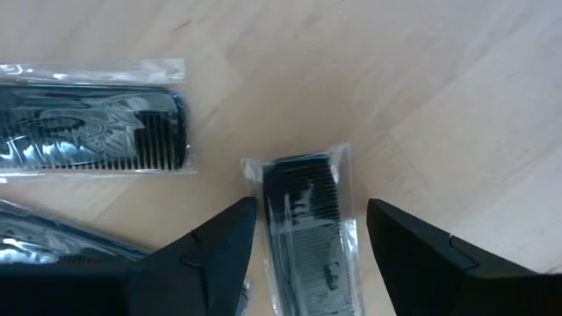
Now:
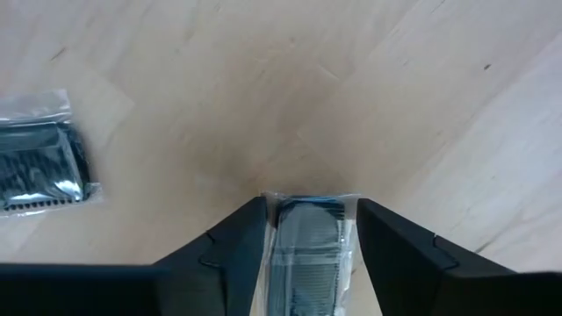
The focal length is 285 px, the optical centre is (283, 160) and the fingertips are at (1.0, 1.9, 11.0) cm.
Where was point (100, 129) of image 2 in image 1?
[206, 102]
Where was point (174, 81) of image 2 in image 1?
[285, 64]
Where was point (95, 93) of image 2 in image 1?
[210, 66]
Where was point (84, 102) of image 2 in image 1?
[198, 74]
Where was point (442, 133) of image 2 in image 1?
[529, 151]
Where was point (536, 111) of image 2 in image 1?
out of view
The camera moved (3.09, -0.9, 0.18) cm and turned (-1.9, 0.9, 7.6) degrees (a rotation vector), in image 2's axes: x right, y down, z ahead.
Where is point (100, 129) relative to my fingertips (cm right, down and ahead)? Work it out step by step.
In image 1: (206, 102)
Lens distortion: small
With the camera's turn undone = (206, 102) rotated by (1.9, -0.9, -7.6) degrees = (193, 103)
Parallax in x = 193 - 100 = 93 px
Pixels from centre = 193 - 283 = -90 px
Depth = (focal length × move right - pixels from centre × move ahead) / parallax = (285 × 3.09 - (-90) × 0.18) / 93 = (880.65 - (-16.2)) / 93 = 896.85 / 93 = 9.6 cm
Right of the camera = (x - centre x) × depth / focal length = (100 - 283) × 9.6 / 285 = -6.2 cm
Down from the camera = (y - centre y) × depth / focal length = (129 - 160) × 9.6 / 285 = -1.0 cm
Offset = (right, down, depth) - fingertips = (-6.2, -1.0, 9.6) - (1.0, 1.9, 11.0) = (-7.2, -2.9, -1.4) cm
Would closing now pinch that exact spot? no
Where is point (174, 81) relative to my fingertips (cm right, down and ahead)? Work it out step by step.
In image 1: (285, 64)
Lens distortion: small
With the camera's turn undone = (285, 64) rotated by (1.9, -0.9, -7.6) degrees = (267, 54)
Parallax in x = 267 - 174 = 93 px
Pixels from centre = 267 - 283 = -16 px
Depth = (focal length × move right - pixels from centre × move ahead) / parallax = (285 × 3.09 - (-16) × 0.18) / 93 = (880.65 - (-2.88)) / 93 = 883.53 / 93 = 9.5 cm
Right of the camera = (x - centre x) × depth / focal length = (174 - 283) × 9.5 / 285 = -3.6 cm
Down from the camera = (y - centre y) × depth / focal length = (81 - 160) × 9.5 / 285 = -2.6 cm
Offset = (right, down, depth) - fingertips = (-3.6, -2.6, 9.5) - (1.0, 1.9, 11.0) = (-4.6, -4.5, -1.5) cm
Would closing now pinch that exact spot? no
